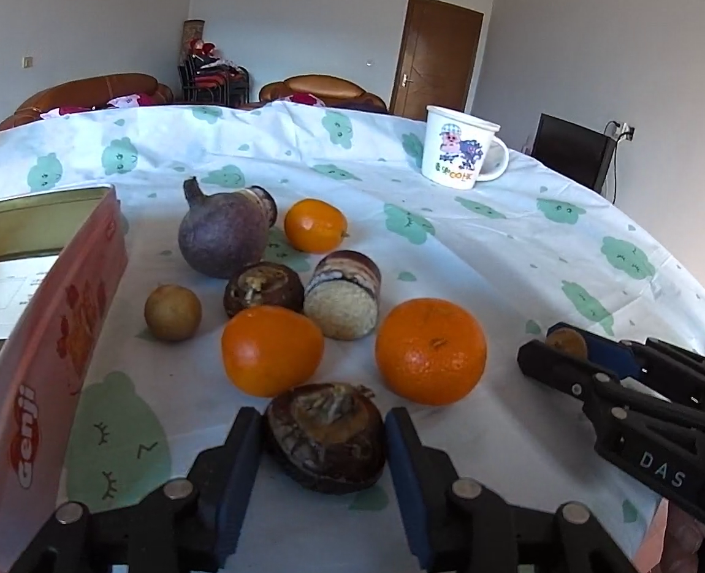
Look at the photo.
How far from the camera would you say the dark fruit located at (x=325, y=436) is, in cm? 10.2
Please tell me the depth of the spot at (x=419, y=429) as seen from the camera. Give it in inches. 5.3
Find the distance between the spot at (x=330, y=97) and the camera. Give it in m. 3.576
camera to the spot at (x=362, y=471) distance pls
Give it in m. 0.100
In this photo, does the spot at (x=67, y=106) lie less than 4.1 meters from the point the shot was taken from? Yes.
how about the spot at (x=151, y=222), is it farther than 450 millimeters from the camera No.
